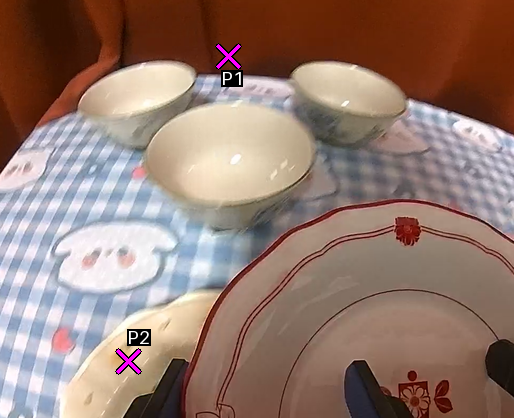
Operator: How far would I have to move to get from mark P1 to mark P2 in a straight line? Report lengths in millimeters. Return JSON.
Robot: {"estimate_mm": 427}
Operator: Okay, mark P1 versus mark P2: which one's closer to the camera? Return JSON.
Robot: {"estimate": "mark P2"}
